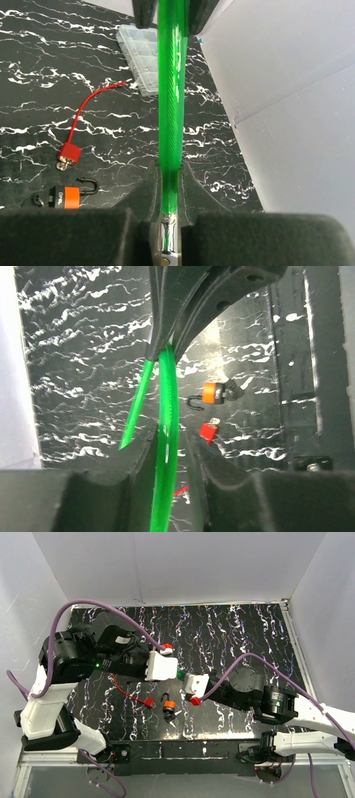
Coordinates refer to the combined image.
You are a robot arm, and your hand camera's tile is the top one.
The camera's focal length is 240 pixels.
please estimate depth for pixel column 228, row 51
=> 86.5 centimetres.
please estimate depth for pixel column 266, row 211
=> 75.6 centimetres.
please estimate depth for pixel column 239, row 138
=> 82.6 centimetres.
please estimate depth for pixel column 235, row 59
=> 84.4 centimetres.
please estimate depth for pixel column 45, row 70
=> 49.6 centimetres.
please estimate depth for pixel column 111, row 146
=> 51.8 centimetres.
